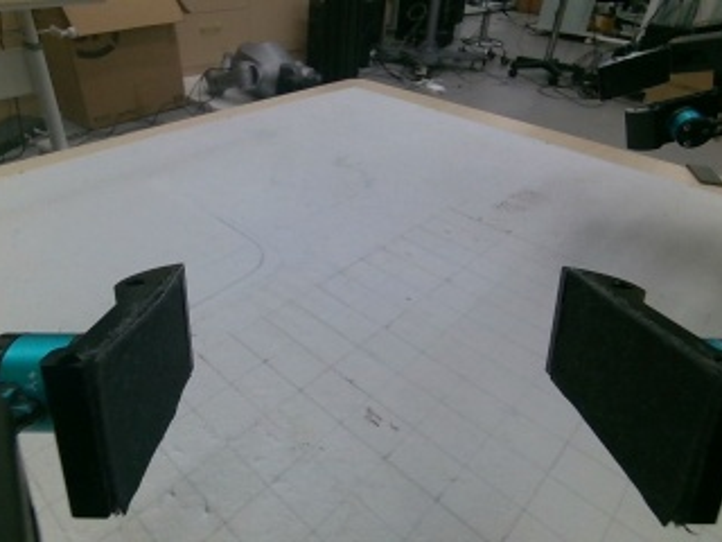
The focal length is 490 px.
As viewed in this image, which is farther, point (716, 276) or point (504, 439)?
point (716, 276)

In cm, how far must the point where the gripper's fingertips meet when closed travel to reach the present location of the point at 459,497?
10.6

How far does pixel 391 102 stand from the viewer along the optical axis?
57.4cm

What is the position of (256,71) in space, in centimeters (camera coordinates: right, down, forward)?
(-52.9, -100.2, 241.7)

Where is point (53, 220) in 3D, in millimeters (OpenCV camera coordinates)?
(-205, -34, 309)

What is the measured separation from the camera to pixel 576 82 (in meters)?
3.173

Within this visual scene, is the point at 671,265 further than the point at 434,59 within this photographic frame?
No

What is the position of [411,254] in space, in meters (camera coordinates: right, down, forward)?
(0.031, -0.011, 0.311)

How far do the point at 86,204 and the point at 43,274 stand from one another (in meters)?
0.084

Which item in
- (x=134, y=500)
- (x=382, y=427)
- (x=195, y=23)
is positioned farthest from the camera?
(x=195, y=23)

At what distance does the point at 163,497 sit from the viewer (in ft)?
0.552

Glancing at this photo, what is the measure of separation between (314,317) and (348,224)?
0.325 ft

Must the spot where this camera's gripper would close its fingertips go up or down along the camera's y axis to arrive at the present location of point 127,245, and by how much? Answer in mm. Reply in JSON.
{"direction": "up", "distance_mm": 24}

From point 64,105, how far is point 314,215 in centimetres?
237.7

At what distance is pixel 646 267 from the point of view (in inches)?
12.67

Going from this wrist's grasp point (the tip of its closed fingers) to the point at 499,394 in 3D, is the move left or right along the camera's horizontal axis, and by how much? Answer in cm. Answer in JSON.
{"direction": "right", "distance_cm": 6.1}

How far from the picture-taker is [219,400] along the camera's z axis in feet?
0.672

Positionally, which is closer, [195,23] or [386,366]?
[386,366]

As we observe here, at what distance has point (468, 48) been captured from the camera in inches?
141.05

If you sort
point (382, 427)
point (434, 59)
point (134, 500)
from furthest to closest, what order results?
point (434, 59)
point (382, 427)
point (134, 500)

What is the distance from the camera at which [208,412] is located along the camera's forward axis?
19.9 centimetres

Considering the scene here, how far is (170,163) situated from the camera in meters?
0.393

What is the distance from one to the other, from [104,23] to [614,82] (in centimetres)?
222.8

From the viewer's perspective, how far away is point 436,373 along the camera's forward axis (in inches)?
9.05

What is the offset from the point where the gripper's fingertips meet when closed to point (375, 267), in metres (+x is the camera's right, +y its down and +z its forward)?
(0.008, -0.010, 0.182)

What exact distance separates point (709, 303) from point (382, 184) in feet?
0.733

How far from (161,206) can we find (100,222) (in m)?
0.042
